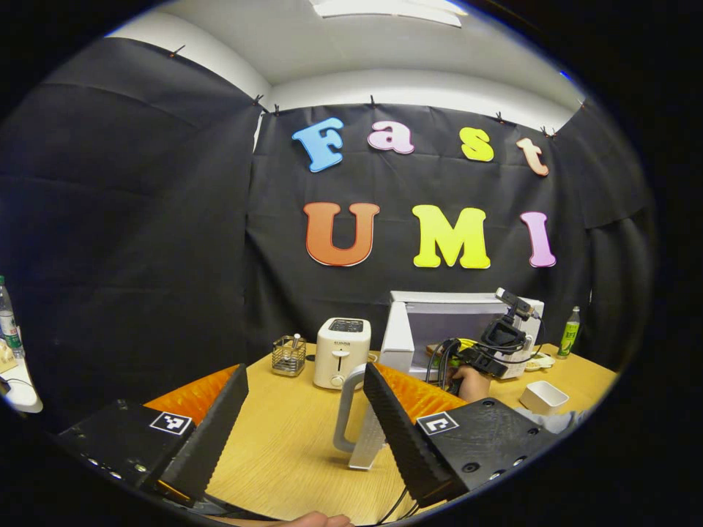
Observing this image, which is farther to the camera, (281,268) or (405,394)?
(281,268)

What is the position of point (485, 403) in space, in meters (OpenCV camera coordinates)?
(0.066, 0.071, 0.076)

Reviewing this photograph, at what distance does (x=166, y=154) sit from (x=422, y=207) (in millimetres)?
986

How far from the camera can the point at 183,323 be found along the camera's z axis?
617mm

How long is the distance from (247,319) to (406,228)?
0.76 meters

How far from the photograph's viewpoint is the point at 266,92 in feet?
3.71

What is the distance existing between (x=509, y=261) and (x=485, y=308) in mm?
530

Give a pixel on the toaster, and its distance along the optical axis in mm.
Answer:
[342,351], 418 mm

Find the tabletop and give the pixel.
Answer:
[285,454]

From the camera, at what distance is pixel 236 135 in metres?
0.79

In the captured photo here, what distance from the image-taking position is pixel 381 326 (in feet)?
2.76

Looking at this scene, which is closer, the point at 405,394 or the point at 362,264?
the point at 405,394

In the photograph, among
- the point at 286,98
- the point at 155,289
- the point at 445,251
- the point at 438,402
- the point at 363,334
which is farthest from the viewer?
the point at 286,98

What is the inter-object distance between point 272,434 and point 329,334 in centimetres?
24.6

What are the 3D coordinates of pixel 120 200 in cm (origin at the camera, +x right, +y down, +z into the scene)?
(-66.2, -22.1, 40.7)

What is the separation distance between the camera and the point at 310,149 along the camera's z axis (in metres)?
0.95

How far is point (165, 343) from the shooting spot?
545 millimetres

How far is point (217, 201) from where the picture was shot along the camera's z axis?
75.1 centimetres

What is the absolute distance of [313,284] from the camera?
0.87m
